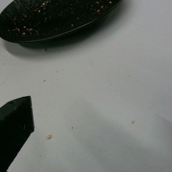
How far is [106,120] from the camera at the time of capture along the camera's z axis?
0.405 feet

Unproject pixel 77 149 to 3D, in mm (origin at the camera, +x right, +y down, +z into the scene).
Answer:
(-6, 47, 115)

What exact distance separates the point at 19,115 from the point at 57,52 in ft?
0.429

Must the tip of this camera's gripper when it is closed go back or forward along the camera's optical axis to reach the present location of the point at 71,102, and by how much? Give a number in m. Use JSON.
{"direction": "forward", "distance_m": 0.032}

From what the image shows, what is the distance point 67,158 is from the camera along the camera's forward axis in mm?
114

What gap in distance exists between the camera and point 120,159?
4.06 inches

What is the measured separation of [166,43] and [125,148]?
11.5 centimetres

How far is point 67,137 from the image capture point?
0.406 feet

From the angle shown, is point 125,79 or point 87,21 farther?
point 87,21

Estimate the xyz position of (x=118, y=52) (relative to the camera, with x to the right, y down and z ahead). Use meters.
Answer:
(0.035, -0.036, 0.166)

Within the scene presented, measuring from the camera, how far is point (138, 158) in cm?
10.1

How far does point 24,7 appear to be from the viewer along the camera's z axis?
277 mm

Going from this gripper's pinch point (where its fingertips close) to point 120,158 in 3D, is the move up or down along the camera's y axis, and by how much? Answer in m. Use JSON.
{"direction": "down", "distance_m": 0.040}

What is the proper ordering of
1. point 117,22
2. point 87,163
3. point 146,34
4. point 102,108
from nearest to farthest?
point 87,163, point 102,108, point 146,34, point 117,22

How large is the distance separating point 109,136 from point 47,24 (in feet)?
0.603

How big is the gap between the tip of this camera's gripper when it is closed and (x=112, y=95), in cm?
2.5

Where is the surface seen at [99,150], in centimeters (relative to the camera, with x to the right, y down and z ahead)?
(1.0, 4.6, 11.1)

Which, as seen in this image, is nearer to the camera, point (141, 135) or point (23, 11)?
point (141, 135)

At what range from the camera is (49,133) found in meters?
0.130

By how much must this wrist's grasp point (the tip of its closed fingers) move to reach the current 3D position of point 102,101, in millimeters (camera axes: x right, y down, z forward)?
(-1, 5, 23)

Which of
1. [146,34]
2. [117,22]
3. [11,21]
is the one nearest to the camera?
[146,34]

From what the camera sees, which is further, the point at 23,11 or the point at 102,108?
the point at 23,11

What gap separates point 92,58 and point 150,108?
0.274 ft

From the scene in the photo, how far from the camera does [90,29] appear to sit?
0.208 metres

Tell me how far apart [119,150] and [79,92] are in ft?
0.207

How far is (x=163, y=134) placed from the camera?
0.344ft

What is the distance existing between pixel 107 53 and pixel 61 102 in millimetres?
73
